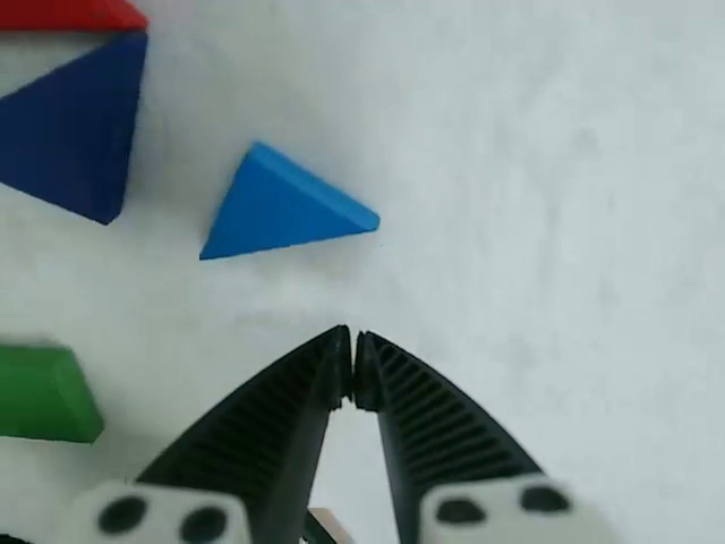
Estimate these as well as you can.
I want the one farther from the camera, the spot at [454, 62] or the spot at [66, 212]. -> the spot at [66, 212]
I'd like to know how much farther the light-blue triangle at [279, 215] is than the spot at [276, 483] from where the camera is. -> 44 mm
I'd like the distance from the camera to the spot at [598, 282]. -> 130 mm
